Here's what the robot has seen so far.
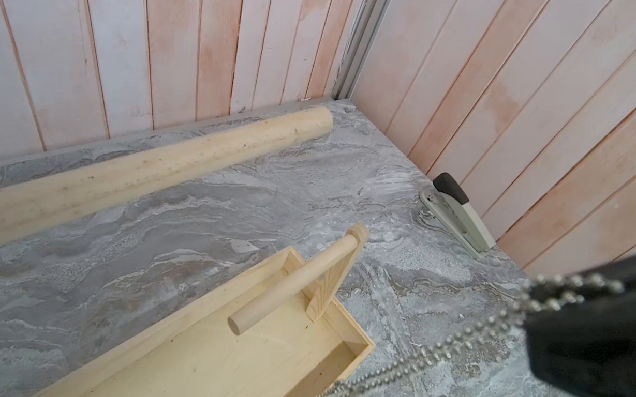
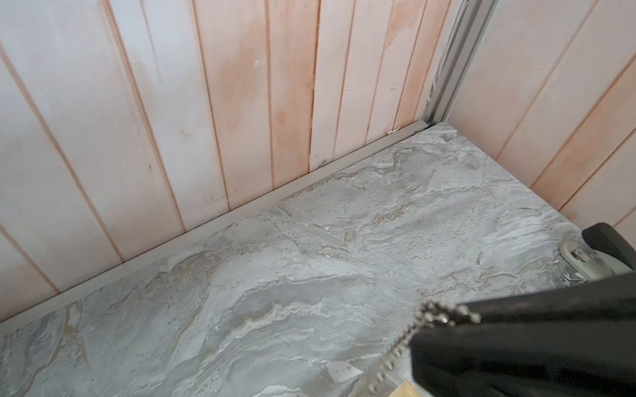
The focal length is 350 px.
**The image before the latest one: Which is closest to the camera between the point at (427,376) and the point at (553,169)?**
The point at (427,376)

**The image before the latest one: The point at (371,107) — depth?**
76.9 cm

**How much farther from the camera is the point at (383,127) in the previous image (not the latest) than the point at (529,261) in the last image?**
30.8 cm

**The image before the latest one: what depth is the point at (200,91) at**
55.2 cm

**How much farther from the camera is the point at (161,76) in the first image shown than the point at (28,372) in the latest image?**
17.5 cm

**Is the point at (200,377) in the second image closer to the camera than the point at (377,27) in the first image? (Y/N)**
Y

